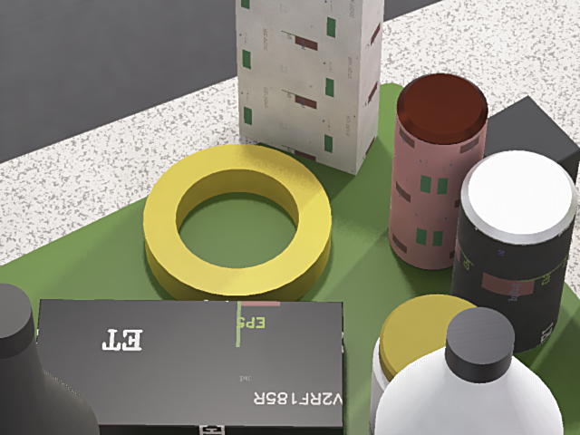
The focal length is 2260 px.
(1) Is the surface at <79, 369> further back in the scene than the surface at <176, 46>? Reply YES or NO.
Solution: NO
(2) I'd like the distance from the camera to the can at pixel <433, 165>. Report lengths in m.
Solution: about 1.31 metres
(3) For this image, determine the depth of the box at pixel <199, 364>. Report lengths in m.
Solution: about 1.31 metres
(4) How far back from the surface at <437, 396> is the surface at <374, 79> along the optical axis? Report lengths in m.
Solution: about 0.38 metres
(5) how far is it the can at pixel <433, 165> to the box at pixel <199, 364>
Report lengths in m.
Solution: about 0.18 metres
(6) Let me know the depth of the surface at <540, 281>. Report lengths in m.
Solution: about 1.30 metres
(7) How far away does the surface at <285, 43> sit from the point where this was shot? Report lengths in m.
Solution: about 1.37 metres
